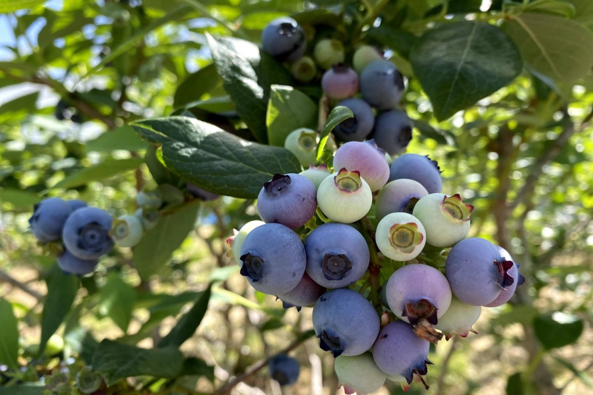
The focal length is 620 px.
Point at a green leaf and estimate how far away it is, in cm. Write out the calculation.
Position in the image: (216, 156)
Edge pixels: (134, 127), (297, 172)
Apparent span = sqrt((297 - 134)^2 + (172 - 127)^2) = 169 px
Actual span ≈ 4.7 cm
Depth = focal length * actual span / apparent span = 620 * 4.7 / 169 = 17.2 cm
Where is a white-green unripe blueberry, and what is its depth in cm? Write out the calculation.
Position in the image: (444, 218)
Edge pixels: (420, 198), (465, 237)
Apparent span = sqrt((465 - 420)^2 + (237 - 198)^2) = 60 px
Actual span ≈ 1.4 cm
Depth = focal length * actual span / apparent span = 620 * 1.4 / 60 = 14.5 cm
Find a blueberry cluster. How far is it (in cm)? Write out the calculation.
Position in the image: (367, 249)
Edge pixels: (258, 204), (478, 312)
Apparent span = sqrt((478 - 258)^2 + (312 - 204)^2) = 245 px
Actual span ≈ 5.6 cm
Depth = focal length * actual span / apparent span = 620 * 5.6 / 245 = 14.2 cm
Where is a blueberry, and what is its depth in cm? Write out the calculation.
Position in the image: (478, 271)
Edge pixels: (450, 250), (502, 290)
Apparent span = sqrt((502 - 450)^2 + (290 - 250)^2) = 66 px
Actual span ≈ 1.5 cm
Depth = focal length * actual span / apparent span = 620 * 1.5 / 66 = 14.1 cm
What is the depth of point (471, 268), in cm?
13.8
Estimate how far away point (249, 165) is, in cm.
17.3
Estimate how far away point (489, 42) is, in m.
0.204
